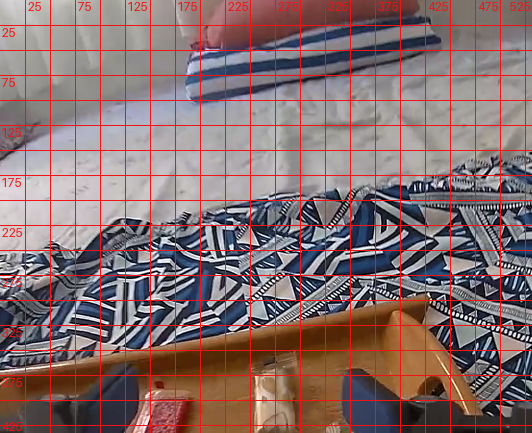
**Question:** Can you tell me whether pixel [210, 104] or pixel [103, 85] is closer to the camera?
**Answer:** pixel [210, 104]

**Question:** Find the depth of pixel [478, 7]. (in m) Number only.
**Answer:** 1.34

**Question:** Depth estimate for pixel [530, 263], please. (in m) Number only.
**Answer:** 0.36

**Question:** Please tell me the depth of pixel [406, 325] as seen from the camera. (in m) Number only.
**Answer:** 0.31

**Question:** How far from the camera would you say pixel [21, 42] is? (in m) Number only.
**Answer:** 1.45

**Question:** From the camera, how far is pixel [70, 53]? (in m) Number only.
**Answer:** 1.47

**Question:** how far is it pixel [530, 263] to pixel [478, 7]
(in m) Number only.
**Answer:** 1.30

